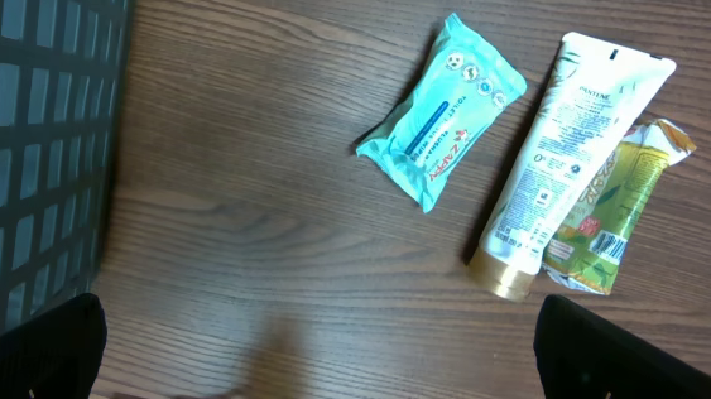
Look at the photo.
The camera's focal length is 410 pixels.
1. What's the along-axis gap between the gripper tips and the green tea packet at (609, 202)? Roughly is fine. Write numbers in words.
seven inches
2. Should the hand be moved left or right to match up with the teal wipes pack at (441, 110)?
right
3. Find the distance between the teal wipes pack at (441, 110) and the camera. Roughly is fine. Write numbers in words.
twelve inches
4. What's the remaining forward stroke to the white tube at (558, 148)? Roughly is fine. Write numbers in words.
eight inches
